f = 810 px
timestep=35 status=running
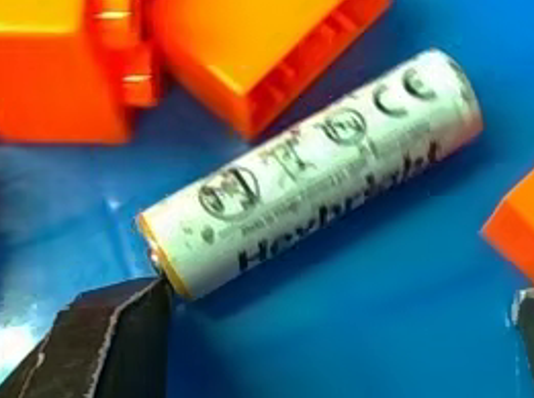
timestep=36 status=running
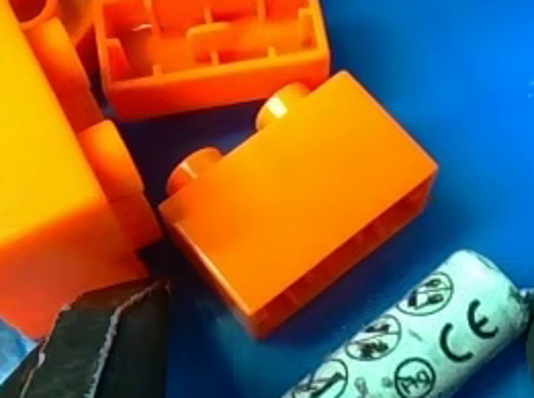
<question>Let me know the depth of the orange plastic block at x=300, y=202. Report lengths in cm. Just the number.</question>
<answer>9.9</answer>
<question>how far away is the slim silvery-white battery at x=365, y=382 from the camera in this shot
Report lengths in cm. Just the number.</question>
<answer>9.5</answer>
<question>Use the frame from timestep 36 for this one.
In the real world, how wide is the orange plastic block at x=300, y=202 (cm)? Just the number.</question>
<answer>2.1</answer>
